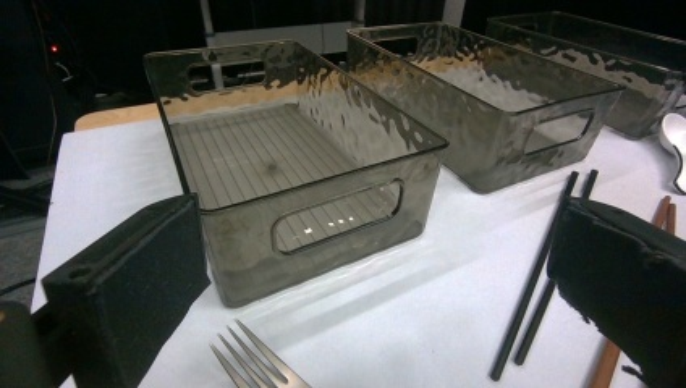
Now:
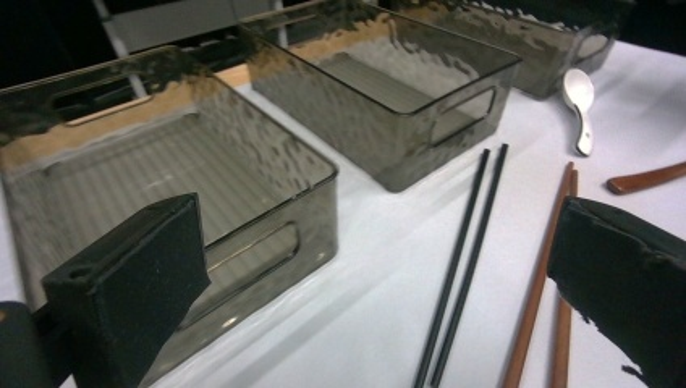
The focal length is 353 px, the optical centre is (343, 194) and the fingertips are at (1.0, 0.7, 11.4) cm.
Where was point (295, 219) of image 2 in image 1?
[403, 177]
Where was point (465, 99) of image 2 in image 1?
[565, 113]
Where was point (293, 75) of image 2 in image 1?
[394, 78]
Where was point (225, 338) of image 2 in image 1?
[315, 282]
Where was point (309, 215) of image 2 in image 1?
[416, 179]
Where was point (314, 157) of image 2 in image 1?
[423, 133]
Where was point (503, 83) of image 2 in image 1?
[602, 108]
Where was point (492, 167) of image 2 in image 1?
[581, 188]
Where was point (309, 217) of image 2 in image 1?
[415, 181]
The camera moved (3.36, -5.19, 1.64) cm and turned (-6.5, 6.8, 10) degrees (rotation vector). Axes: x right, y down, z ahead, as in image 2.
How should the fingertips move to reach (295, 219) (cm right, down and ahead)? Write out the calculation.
Same point in image 1: (403, 177)
Lens distortion: small
Without the rotation = (403, 177) rotated by (6.5, -6.8, -10) degrees = (354, 131)
Shift in y = 131 − 219 = -88 px
Pixels from centre = 131 − 194 = -63 px
Depth = (focal length × move down − pixels from centre × move ahead) / shift = (353 × (-5.19) − (-63) × 1.64) / (-88) = (-1832.07 − (-103.32)) / (-88) = -1728.75 / (-88) = 19.6 cm
Right of the camera = (x − centre x) × depth / focal length = (295 − 343) × 19.6 / 353 = -2.7 cm
Down from the camera = (y − centre y) × depth / focal length = (219 − 194) × 19.6 / 353 = 1.4 cm
Offset = (right, down, depth) − fingertips = (-2.7, 1.4, 19.6) − (1.0, 0.7, 11.4) = (-3.7, 0.7, 8.2) cm
Between the fingers? no
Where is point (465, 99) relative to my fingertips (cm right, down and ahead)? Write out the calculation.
Same point in image 1: (565, 113)
Lens distortion: small
Without the rotation = (565, 113) rotated by (6.5, -6.8, -10) degrees = (498, 43)
Shift in y = 43 − 99 = -56 px
Pixels from centre = 43 − 194 = -151 px
Depth = (focal length × move down − pixels from centre × move ahead) / shift = (353 × (-5.19) − (-151) × 1.64) / (-56) = (-1832.07 − (-247.64)) / (-56) = -1584.43 / (-56) = 28.3 cm
Right of the camera = (x − centre x) × depth / focal length = (465 − 343) × 28.3 / 353 = 9.8 cm
Down from the camera = (y − centre y) × depth / focal length = (99 − 194) × 28.3 / 353 = -7.6 cm
Offset = (right, down, depth) − fingertips = (9.8, -7.6, 28.3) − (1.0, 0.7, 11.4) = (8.8, -8.3, 16.9) cm
Between the fingers? no
